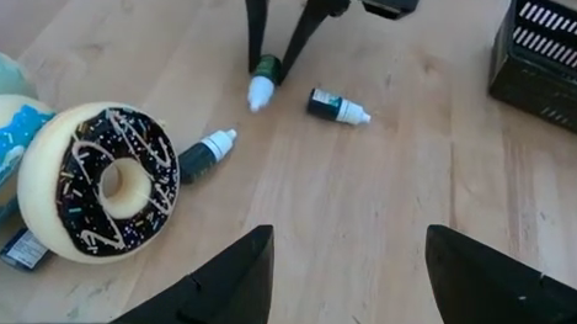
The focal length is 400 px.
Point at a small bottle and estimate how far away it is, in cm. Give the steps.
Pixel: (329, 107)
Endpoints: (309, 99), (368, 121)
Size in pixels = sqrt((368 - 309)^2 + (121 - 99)^2) = 63 px
Actual size ≈ 4.9 cm
Depth = focal length * actual size / size in pixels = 400 * 4.9 / 63 = 31.1 cm
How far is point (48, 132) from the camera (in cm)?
17.8
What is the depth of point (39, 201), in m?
0.173
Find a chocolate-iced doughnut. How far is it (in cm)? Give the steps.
Pixel: (94, 226)
Endpoints: (56, 253), (140, 112)
Size in pixels = sqrt((140 - 56)^2 + (253 - 112)^2) = 164 px
Actual size ≈ 7.8 cm
Depth = focal length * actual size / size in pixels = 400 * 7.8 / 164 = 19.0 cm
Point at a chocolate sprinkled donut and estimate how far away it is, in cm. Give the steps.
Pixel: (118, 134)
Endpoints: (102, 257), (133, 110)
Size in pixels = sqrt((133 - 102)^2 + (257 - 110)^2) = 150 px
Actual size ≈ 7.5 cm
Depth = focal length * actual size / size in pixels = 400 * 7.5 / 150 = 20.0 cm
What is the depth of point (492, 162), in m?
0.323
